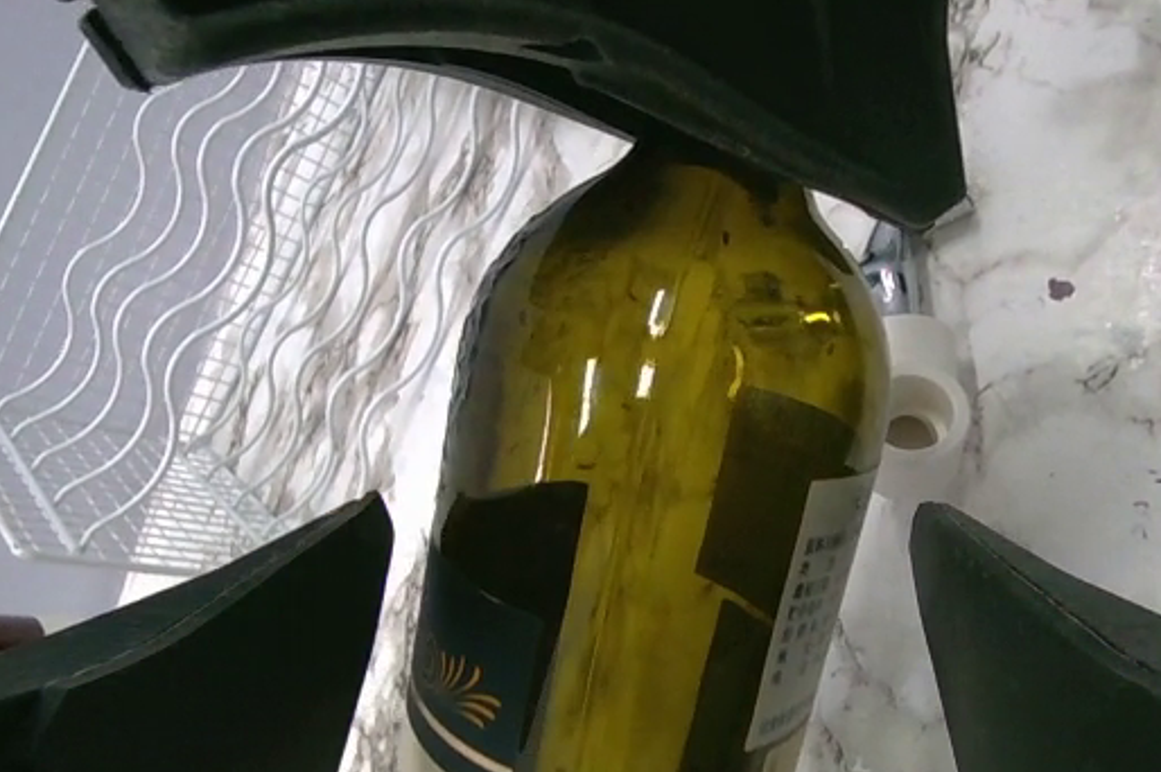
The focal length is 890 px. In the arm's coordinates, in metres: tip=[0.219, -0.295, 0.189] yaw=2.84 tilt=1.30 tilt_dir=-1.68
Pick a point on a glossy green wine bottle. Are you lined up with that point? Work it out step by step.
Glossy green wine bottle: pixel (665, 434)
Where the gripper would land if lowered vertically: (649, 524)
Error right in the picture: about 0.021 m
Error up in the picture: about 0.004 m
Picture right, in the arm's axes = (cos(yaw), sin(yaw)) = (cos(2.84), sin(2.84)) = (-0.955, 0.297)
Picture up, in the arm's axes = (-sin(yaw), cos(yaw)) = (-0.297, -0.955)
Move = error right * picture right + error up * picture up = 0.021 * (-0.955, 0.297) + 0.004 * (-0.297, -0.955) = (-0.021, 0.002) m
New position = tip + move = (0.219, -0.295) + (-0.021, 0.002) = (0.198, -0.293) m
Length of the move = sqrt((-0.021)^2 + 0.002^2) = 0.021 m
Lined up (within 0.02 m)? 0.021 >= 0.02, so no
